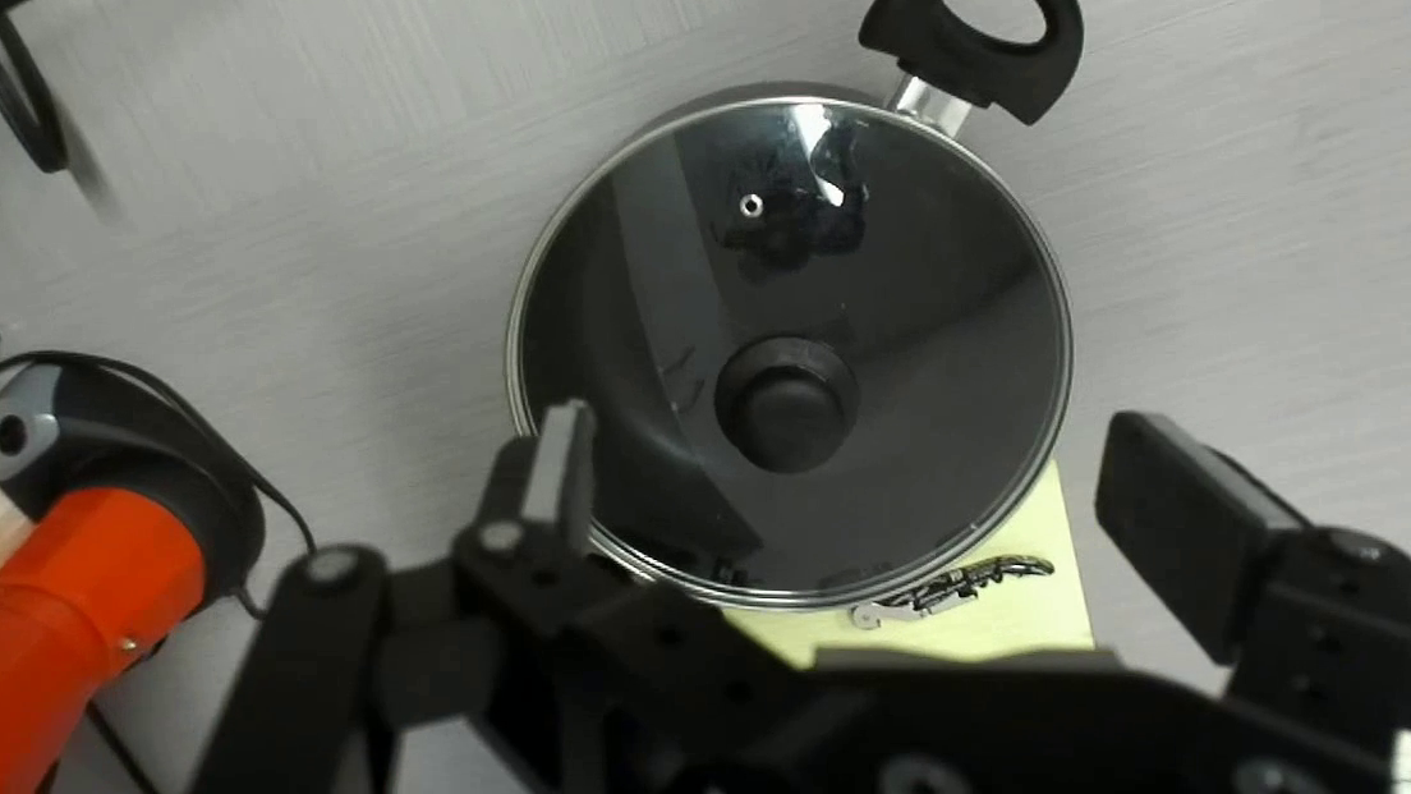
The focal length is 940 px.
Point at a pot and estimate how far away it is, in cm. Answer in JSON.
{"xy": [793, 303], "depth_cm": 47.2}
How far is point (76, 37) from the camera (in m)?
0.509
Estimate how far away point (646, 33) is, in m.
0.480
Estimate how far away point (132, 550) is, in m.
0.538
